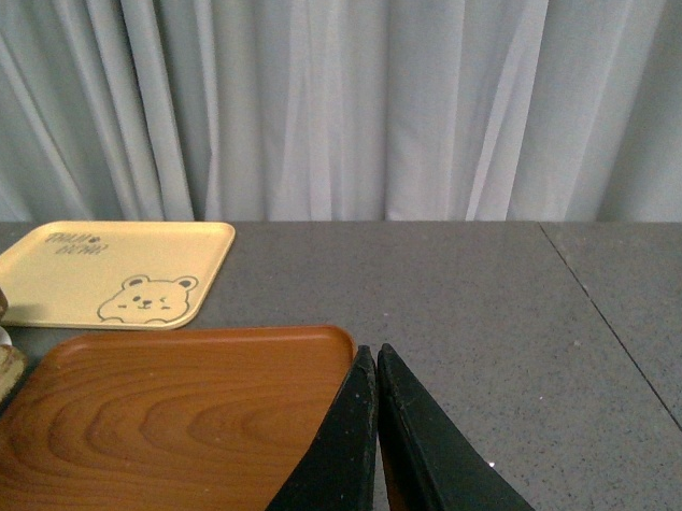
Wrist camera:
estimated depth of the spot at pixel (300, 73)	53.4 cm
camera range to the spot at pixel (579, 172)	62.9 cm
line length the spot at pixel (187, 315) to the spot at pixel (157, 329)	3.4 cm
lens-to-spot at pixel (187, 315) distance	47.1 cm
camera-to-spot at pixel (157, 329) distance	45.9 cm
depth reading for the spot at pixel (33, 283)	54.5 cm
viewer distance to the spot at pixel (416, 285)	53.3 cm
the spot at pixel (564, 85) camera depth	53.7 cm
